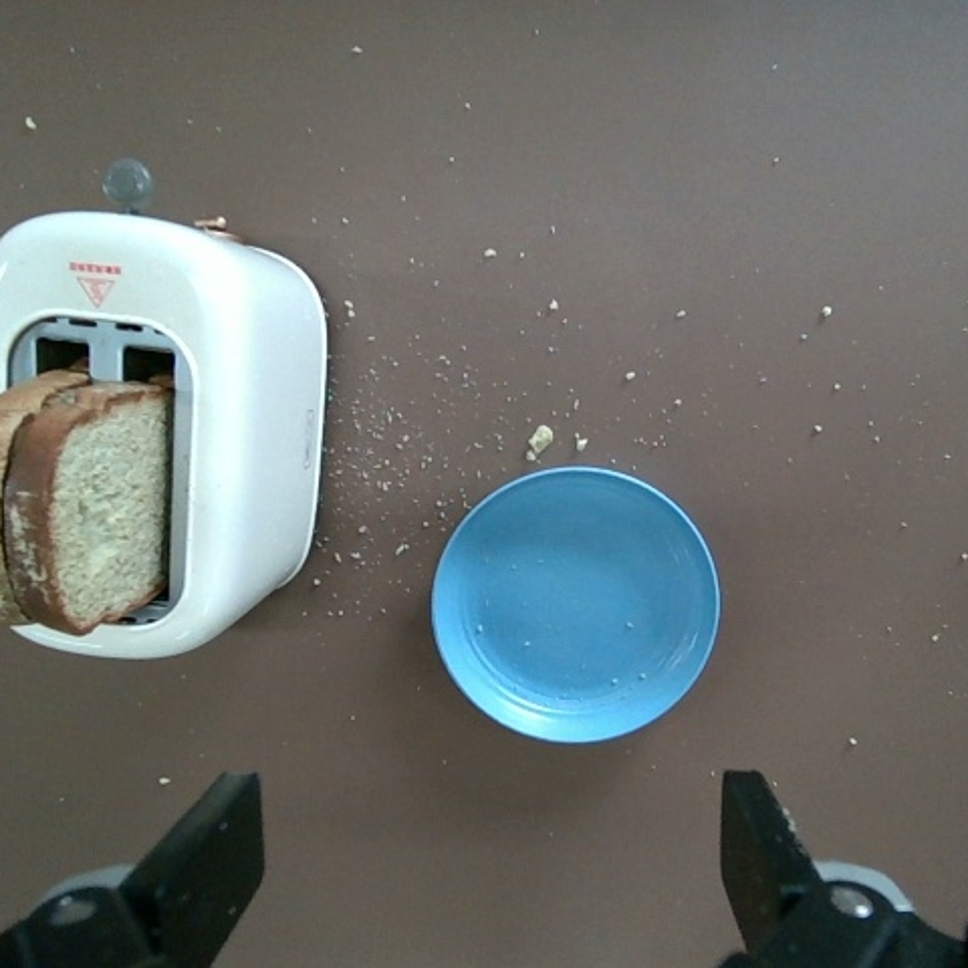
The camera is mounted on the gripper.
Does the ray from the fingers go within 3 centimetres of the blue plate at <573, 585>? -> No
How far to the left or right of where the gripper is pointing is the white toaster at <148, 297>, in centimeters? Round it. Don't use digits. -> Left by eighteen centimetres
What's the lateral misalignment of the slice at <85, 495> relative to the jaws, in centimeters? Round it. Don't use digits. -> Left by nineteen centimetres
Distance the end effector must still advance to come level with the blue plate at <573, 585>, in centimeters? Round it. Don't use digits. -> Thirty-nine centimetres
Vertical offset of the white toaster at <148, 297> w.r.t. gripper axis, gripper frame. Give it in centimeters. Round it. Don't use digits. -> Up by fourteen centimetres
